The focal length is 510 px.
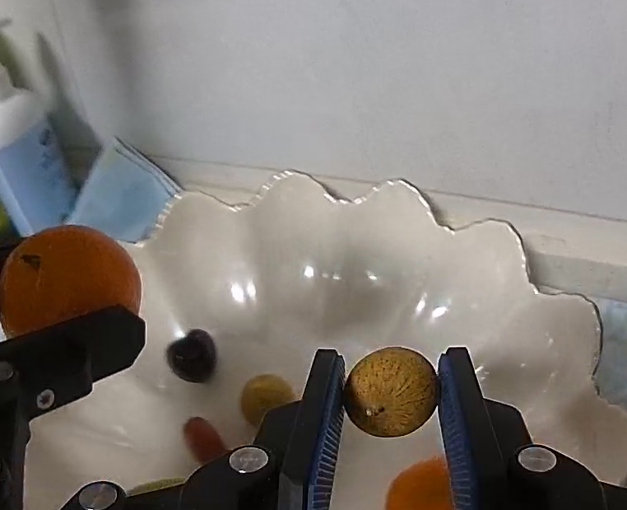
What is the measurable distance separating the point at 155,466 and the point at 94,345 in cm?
14.2

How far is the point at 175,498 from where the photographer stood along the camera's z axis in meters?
0.08

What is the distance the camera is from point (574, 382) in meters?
0.18

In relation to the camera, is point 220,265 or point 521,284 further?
point 220,265

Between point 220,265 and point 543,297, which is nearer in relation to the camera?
point 543,297

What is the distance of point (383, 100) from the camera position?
0.25 meters

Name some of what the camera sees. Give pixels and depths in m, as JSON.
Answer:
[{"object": "small yellow-brown fruit", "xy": [390, 390], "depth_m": 0.109}]

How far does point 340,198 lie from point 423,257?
0.191 ft

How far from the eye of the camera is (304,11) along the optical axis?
9.12 inches

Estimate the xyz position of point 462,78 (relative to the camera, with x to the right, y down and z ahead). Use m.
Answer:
(0.070, -0.085, 0.227)

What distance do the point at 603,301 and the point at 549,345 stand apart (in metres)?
0.09

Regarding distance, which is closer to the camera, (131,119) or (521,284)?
(521,284)

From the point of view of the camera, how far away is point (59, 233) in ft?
0.44

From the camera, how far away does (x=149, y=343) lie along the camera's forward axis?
0.899 feet

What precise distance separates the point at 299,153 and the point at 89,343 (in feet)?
0.67

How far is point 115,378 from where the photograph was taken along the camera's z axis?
0.845 feet

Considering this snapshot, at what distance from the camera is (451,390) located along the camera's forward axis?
0.10 metres

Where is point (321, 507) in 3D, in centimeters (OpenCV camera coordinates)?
(0.0, 4.4, 8.1)
